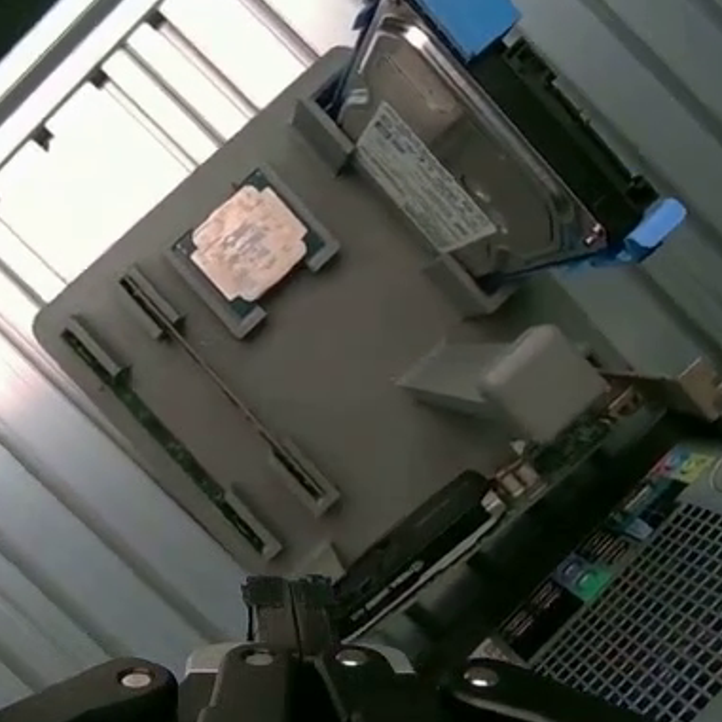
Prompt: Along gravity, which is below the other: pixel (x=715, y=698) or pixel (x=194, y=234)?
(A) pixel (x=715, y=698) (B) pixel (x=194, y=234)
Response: (B)

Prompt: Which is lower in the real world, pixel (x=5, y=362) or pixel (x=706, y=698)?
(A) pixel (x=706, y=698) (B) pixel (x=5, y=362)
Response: (B)

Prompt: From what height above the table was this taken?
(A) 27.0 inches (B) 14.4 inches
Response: (B)

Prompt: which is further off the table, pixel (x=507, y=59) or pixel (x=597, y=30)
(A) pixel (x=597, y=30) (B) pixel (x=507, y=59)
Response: (B)

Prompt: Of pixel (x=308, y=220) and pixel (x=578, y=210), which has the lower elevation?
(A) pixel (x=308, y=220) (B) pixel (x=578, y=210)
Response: (A)

